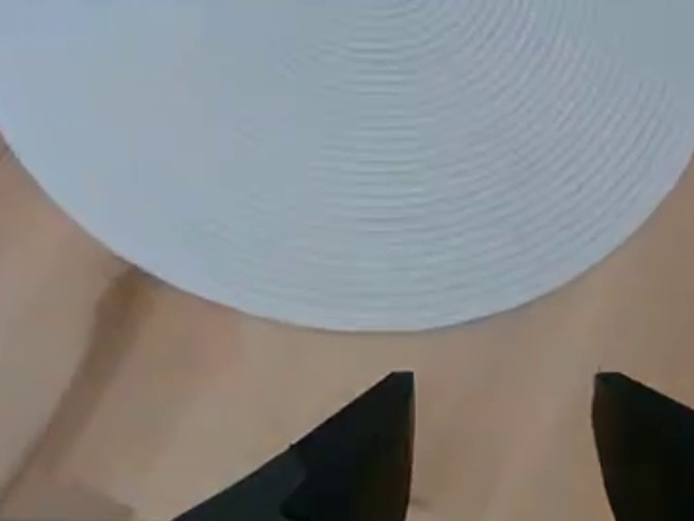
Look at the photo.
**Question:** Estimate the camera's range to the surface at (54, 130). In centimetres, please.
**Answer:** The surface at (54, 130) lies at roughly 29cm from the camera.

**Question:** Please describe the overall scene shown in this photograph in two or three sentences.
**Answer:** A large, round, pale bluish-white object with fine concentric ridges fills the upper part of the view, resting on a light brown surface with darker markings. Two dark, pointed gripper fingers extend into the frame from the bottom edge, with a gap between them.

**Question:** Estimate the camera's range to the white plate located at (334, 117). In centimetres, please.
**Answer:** Seen from the camera, the white plate located at (334, 117) lies at a depth of 29cm.

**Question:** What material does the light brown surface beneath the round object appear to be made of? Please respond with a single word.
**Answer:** Wood

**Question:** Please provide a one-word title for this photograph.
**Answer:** Ridges

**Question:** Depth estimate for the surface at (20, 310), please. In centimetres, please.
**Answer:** Along the camera's viewing axis, the surface at (20, 310) is 27cm out.

